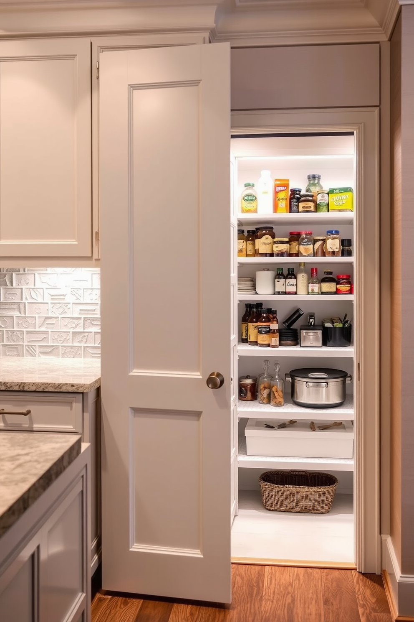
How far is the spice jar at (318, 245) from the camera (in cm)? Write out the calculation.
Opposite edges: (319, 236), (319, 256)
Physical span ≈ 12.4 cm
Apparent span = 256 - 236 = 20 px
Focal length ≈ 530 px
Depth = focal length * physical span / apparent span = 530 * 12.4 / 20 = 328.6 cm
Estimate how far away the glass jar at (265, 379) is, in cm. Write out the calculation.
Opposite edges: (266, 359), (263, 404)
Physical span ≈ 27.7 cm
Apparent span = sqrt((266 - 263)^2 + (404 - 359)^2) = 45 px
Depth = focal length * physical span / apparent span = 530 * 27.7 / 45 = 326.2 cm
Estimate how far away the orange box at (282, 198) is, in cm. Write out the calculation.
Opposite edges: (281, 179), (281, 213)
Physical span ≈ 20.9 cm
Apparent span = 213 - 179 = 34 px
Depth = focal length * physical span / apparent span = 530 * 20.9 / 34 = 325.8 cm
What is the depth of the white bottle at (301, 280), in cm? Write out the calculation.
Opposite edges: (302, 262), (302, 295)
Physical span ≈ 20.2 cm
Apparent span = 295 - 262 = 33 px
Depth = focal length * physical span / apparent span = 530 * 20.2 / 33 = 324.4 cm
